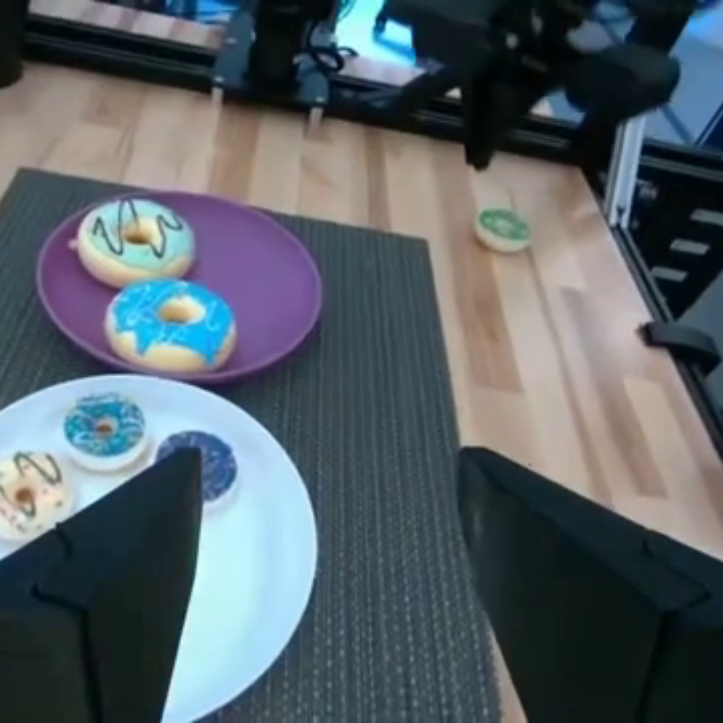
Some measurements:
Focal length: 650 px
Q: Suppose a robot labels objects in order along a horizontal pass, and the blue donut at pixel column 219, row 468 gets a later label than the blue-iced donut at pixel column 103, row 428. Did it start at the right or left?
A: left
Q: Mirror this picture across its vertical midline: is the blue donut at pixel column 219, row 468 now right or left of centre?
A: right
